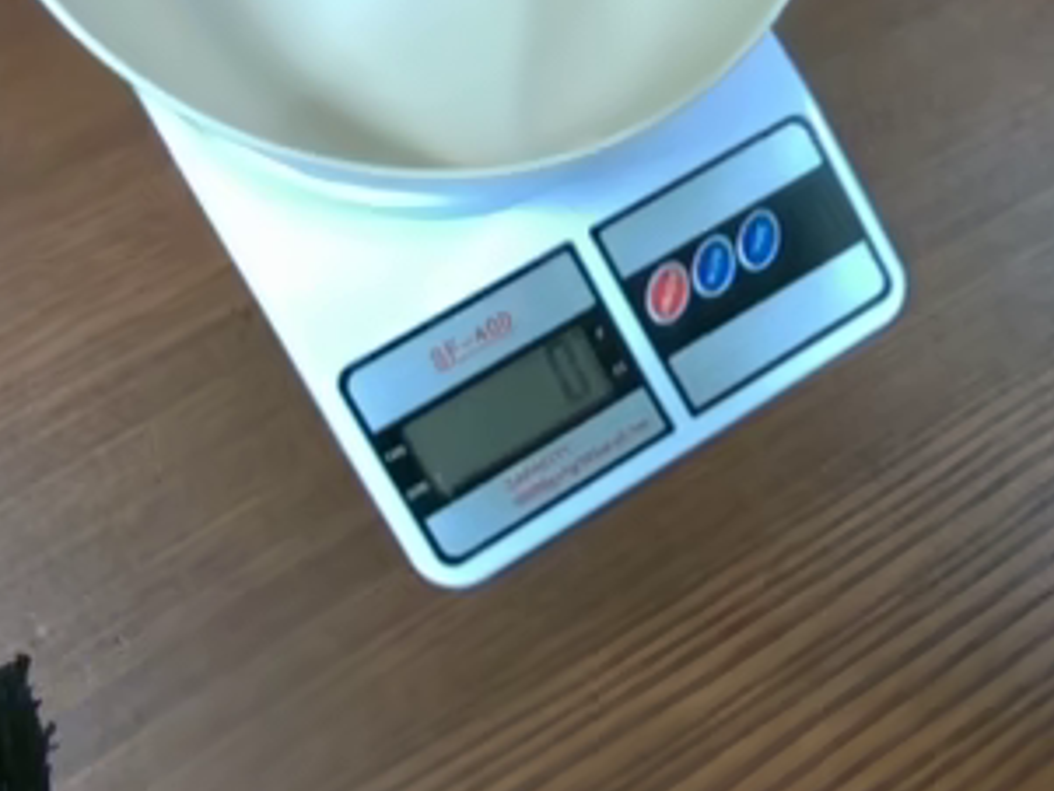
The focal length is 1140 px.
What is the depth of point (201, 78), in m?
0.242
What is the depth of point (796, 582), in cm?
31.0
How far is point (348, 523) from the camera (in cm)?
28.9
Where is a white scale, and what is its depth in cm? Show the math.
Position in the image: (537, 337)
Edges: (292, 355), (793, 66)
Apparent size = sqrt((793 - 292)^2 + (355 - 66)^2) = 578 px
Real size ≈ 14.9 cm
Depth = focal length * real size / apparent size = 1140 * 14.9 / 578 = 29.4 cm
